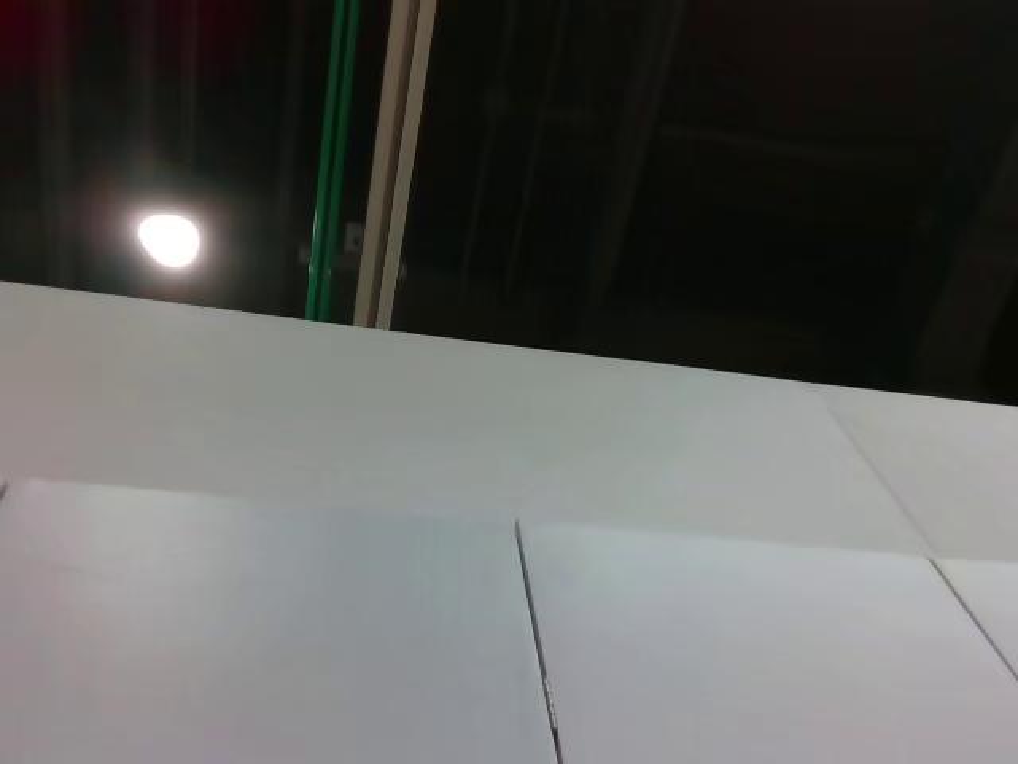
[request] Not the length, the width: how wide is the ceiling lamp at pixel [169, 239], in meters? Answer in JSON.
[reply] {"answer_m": 0.149}
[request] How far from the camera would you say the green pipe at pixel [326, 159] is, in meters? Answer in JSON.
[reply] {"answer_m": 2.245}
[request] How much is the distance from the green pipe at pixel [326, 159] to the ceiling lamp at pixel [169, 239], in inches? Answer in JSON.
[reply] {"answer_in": 17.0}
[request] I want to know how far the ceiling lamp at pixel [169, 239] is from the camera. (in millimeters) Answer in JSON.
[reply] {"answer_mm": 2317}
